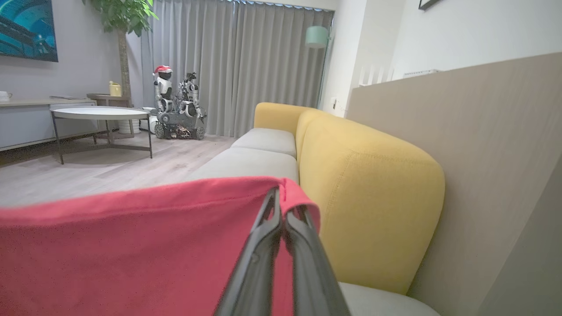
How far is the sofa @ x=373, y=197 from where the picture was taken (m)? Digits only. 0.52
Where in the image do you see the grey curtains, and how far from the camera (in m)? x=246, y=66, 3.49 m
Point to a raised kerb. not found
Is a round table in the frame? (yes/no) yes
